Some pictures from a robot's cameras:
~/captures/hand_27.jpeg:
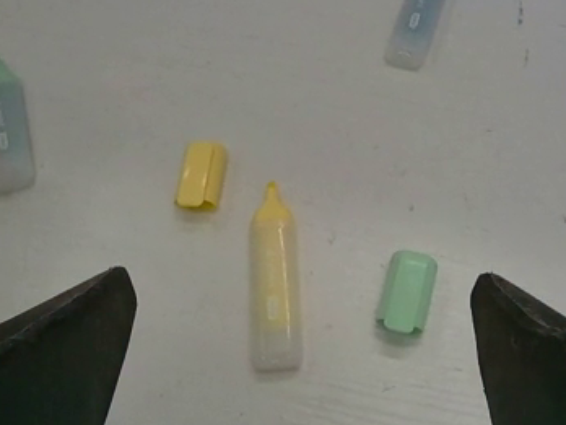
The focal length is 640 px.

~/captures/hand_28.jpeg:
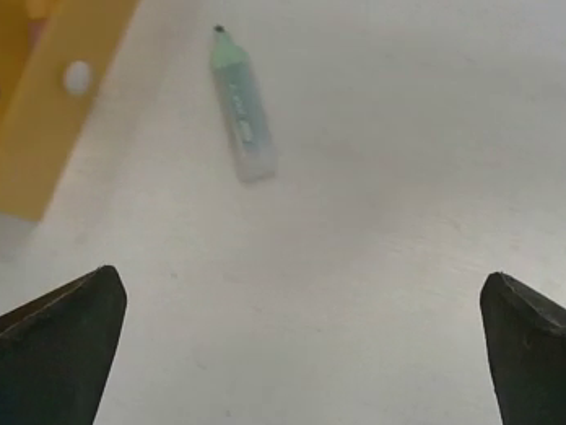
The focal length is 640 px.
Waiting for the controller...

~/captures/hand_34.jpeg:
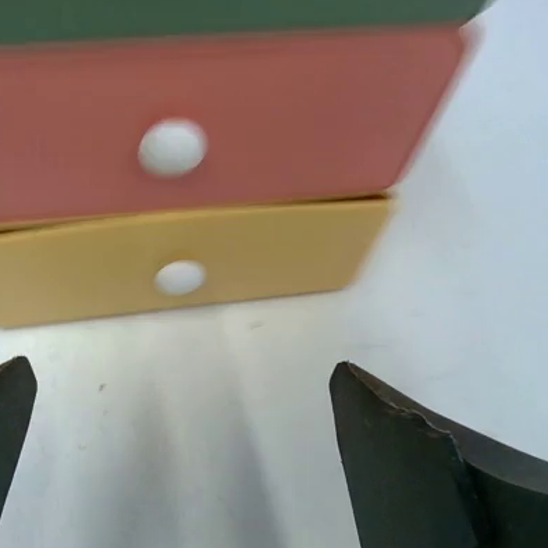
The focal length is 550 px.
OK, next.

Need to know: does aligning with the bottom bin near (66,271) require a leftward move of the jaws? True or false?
true
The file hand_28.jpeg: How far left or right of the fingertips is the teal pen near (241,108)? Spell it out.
five centimetres to the left
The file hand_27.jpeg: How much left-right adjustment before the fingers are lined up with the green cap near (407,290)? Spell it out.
five centimetres to the right
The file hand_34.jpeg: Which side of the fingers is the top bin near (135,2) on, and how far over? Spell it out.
one centimetre to the left
